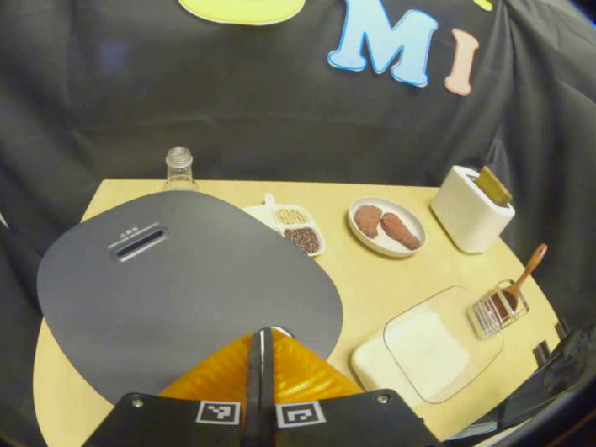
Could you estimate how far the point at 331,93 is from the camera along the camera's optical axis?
2.012 ft

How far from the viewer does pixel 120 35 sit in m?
0.340

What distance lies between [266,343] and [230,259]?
10.7 cm

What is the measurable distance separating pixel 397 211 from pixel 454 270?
25.8 centimetres

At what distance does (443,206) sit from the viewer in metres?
0.759

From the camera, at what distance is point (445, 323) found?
0.465 m

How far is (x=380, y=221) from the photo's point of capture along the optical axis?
0.708 meters

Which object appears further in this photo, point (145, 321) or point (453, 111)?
point (453, 111)

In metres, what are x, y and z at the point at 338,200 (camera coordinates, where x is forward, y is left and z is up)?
(0.767, -0.118, 0.073)

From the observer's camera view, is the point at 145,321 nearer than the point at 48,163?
Yes

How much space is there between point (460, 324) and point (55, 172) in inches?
41.18

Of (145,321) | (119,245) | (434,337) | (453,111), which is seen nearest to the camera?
(145,321)

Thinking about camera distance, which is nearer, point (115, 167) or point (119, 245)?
point (119, 245)

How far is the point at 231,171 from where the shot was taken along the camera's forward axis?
2.262 ft

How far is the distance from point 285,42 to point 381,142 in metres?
0.447

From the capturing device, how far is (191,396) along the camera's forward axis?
3.08 inches

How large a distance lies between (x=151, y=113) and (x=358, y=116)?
0.543 m

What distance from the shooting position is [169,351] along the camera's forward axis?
152mm

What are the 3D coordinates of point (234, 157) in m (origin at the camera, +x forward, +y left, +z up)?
(0.665, 0.163, 0.193)

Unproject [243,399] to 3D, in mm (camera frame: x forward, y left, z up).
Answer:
(80, 17, -76)

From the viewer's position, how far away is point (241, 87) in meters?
0.532

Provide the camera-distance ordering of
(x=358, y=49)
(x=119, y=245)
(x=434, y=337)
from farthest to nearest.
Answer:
1. (x=358, y=49)
2. (x=434, y=337)
3. (x=119, y=245)

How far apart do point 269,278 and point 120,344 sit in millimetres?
131
